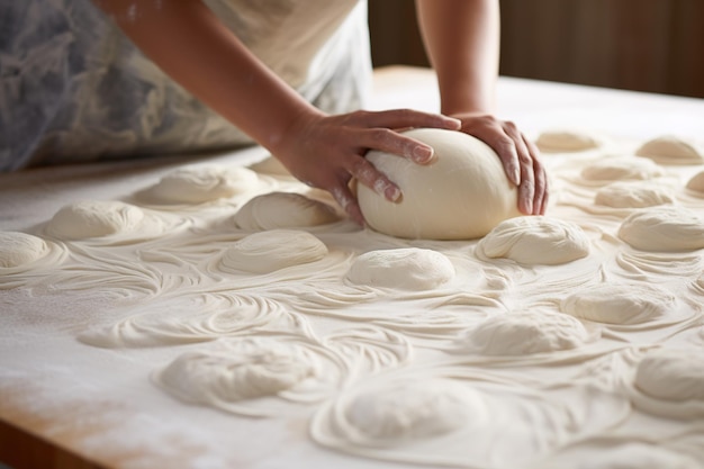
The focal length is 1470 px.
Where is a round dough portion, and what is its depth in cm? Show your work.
Position in the image: (441, 190)
Endpoints: (359, 199), (514, 186)
Size in pixels = √((514 − 359)² + (199 − 186)²) = 156 px
True size ≈ 15.4 cm
Depth = focal length × true size ÷ size in pixels = 1470 × 15.4 ÷ 156 = 145.1 cm
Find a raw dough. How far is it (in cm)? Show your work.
Position in the image: (236, 372)
Endpoints: (156, 382), (315, 362)
Size in pixels = √((315 − 156)² + (382 − 362)²) = 160 px
True size ≈ 12.7 cm
Depth = focal length × true size ÷ size in pixels = 1470 × 12.7 ÷ 160 = 116.7 cm
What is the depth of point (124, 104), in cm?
181.1
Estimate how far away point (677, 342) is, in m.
1.225
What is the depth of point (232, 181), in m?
1.637
